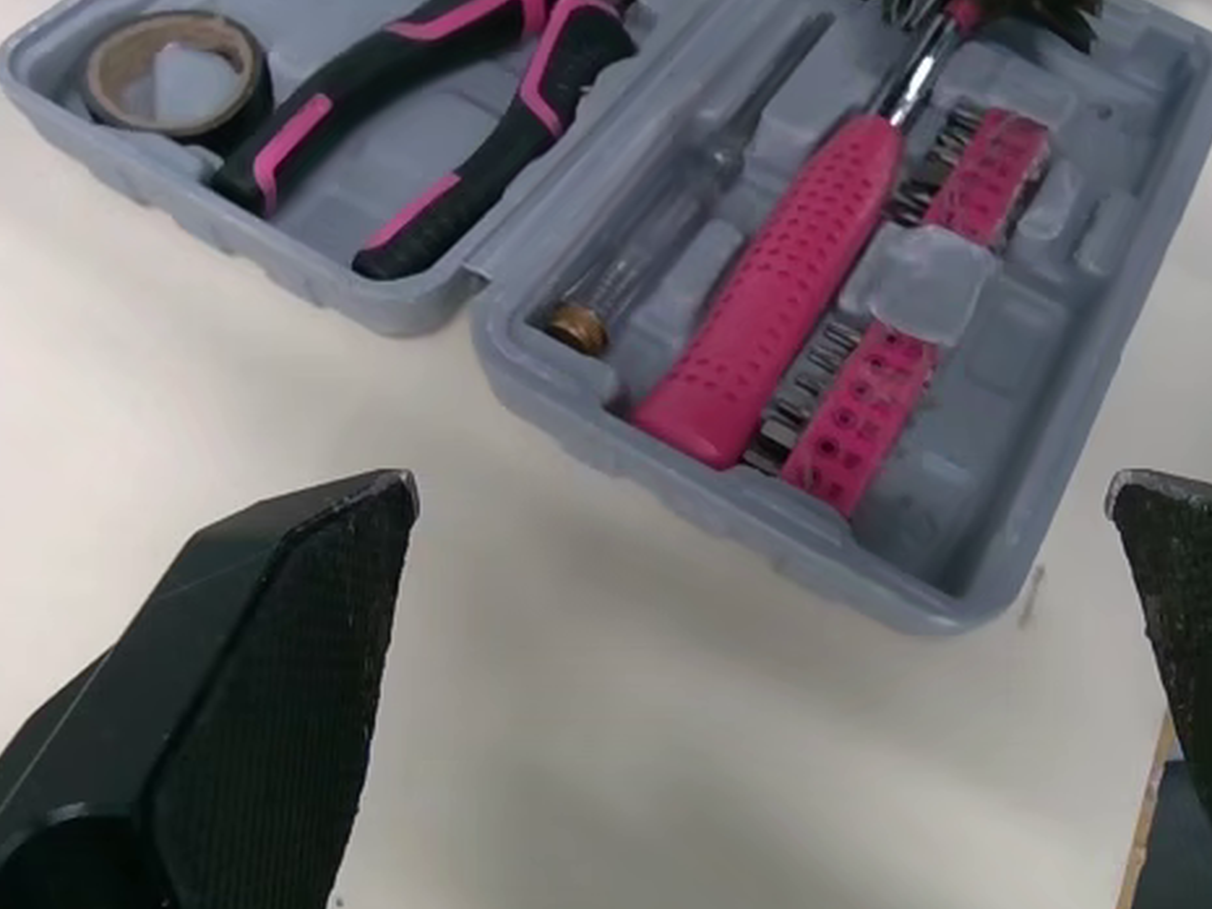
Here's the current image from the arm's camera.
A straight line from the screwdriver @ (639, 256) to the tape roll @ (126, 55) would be 13.2 centimetres long.
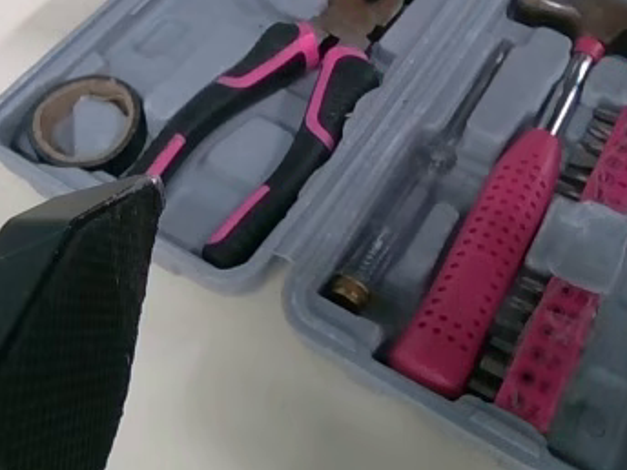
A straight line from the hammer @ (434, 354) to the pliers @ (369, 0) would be 14.8 centimetres long.
